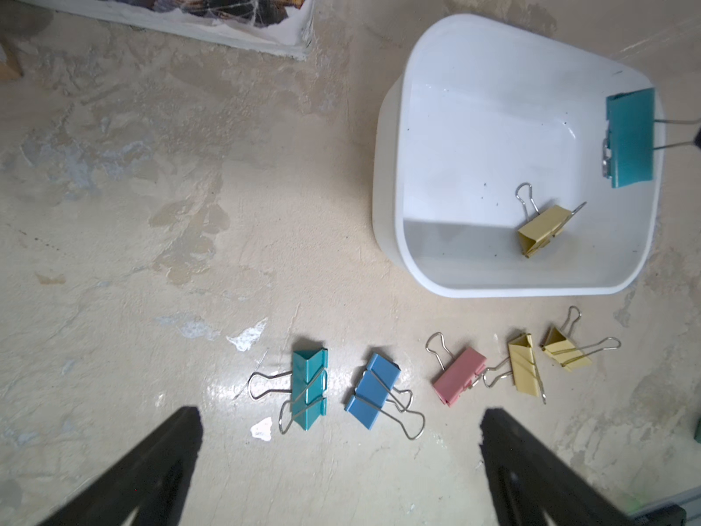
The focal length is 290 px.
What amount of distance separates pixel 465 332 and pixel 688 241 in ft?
1.17

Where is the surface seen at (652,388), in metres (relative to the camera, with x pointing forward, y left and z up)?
(0.398, -0.394, -0.153)

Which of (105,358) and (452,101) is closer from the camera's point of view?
(105,358)

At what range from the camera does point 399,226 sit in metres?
0.17

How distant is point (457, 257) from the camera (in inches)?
10.27

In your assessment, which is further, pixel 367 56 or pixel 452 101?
pixel 452 101

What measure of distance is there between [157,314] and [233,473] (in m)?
0.12

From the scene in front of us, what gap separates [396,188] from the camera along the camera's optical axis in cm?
17.2

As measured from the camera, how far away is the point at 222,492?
0.22 meters

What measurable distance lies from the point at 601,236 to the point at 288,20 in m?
0.32

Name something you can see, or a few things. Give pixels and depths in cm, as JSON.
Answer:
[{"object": "table", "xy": [119, 229], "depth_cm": 18.1}]

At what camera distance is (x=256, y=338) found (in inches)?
8.54

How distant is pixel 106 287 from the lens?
0.18m

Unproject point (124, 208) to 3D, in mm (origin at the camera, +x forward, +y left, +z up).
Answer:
(181, 142, 32)

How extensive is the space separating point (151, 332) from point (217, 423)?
7.6 cm

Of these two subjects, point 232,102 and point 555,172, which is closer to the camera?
point 232,102

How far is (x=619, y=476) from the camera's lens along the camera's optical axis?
39.1 centimetres

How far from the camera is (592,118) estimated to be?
0.27 meters
